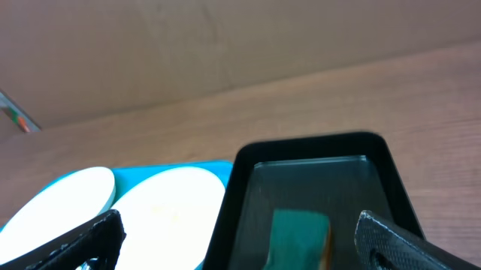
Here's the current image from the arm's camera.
The side of the image the green sponge must move toward to reach the white plate at (169, 207) is the left.
Left/right direction to push the black tray at (328, 175) to the white plate at (169, 207): left.
toward the green sponge, the camera-relative depth direction for the white plate at (169, 207): closer
the on-screen vertical direction for getting the black tray at (328, 175) to the green sponge is down
